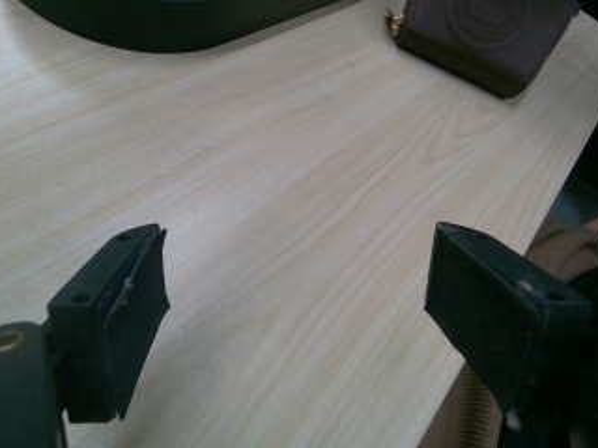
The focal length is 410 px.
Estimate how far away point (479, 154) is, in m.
0.26
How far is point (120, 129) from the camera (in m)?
0.18
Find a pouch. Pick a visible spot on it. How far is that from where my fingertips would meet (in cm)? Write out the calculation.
Where the fingertips would meet: at (292, 251), depth ≈ 11.4 cm
Pouch: at (484, 38), depth ≈ 27.8 cm
Forward = object depth - fingertip depth = 27.8 - 11.4 = 16.4 cm
Right of the fingertips ≈ 14.7 cm
Down from the fingertips ≈ -13.6 cm
Straight-line distance = √(forward² + right² + down²) = √(16.4² + 14.7² + (-13.6)²) = 25.9 cm
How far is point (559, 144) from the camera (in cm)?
29.0
